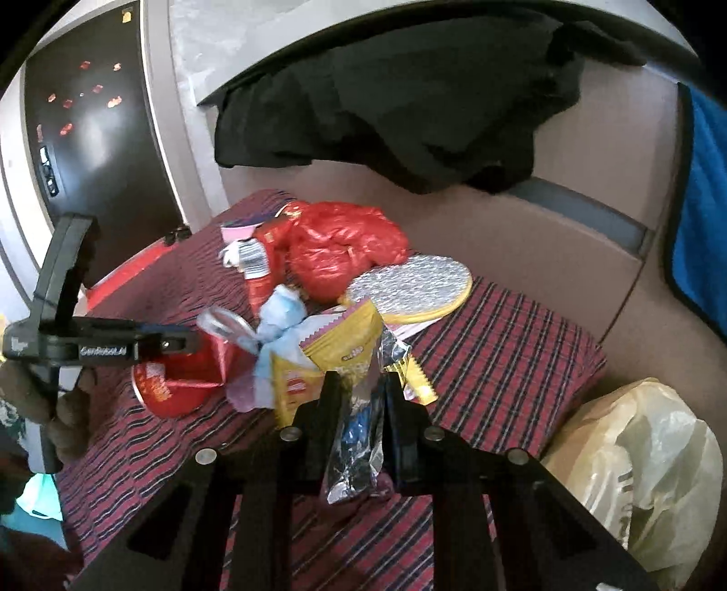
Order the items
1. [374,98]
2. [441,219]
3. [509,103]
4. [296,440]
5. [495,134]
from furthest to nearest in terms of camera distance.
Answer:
[441,219] > [374,98] > [495,134] > [509,103] > [296,440]

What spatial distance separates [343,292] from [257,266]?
0.256 ft

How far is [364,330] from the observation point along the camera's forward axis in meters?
0.130

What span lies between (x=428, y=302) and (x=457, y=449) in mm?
138

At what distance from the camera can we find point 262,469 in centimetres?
6.1

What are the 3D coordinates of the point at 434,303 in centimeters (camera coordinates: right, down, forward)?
(5.2, -0.4, 19.7)

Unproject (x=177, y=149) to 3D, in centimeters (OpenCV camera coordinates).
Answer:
(-53.5, -46.4, 58.3)

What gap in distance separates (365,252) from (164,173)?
2.197 meters

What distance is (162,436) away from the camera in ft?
0.575

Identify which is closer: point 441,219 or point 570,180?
point 570,180

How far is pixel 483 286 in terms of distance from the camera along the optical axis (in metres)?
0.271

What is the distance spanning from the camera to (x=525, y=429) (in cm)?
16.1

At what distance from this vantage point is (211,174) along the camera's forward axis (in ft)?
2.224

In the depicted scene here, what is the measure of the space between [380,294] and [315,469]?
0.537 ft

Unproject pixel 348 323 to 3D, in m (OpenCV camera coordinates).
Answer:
(-0.006, 0.007, 0.134)

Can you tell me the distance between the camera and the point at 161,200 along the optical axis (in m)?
1.623

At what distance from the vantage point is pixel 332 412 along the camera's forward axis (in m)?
0.090

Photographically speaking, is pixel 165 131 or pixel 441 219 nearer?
pixel 441 219

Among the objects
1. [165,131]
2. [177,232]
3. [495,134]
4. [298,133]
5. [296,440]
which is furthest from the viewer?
[177,232]

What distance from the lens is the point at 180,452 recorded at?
167 mm

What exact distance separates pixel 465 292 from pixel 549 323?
0.332ft

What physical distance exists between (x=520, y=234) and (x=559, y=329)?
0.096 m

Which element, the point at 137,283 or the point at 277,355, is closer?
the point at 277,355
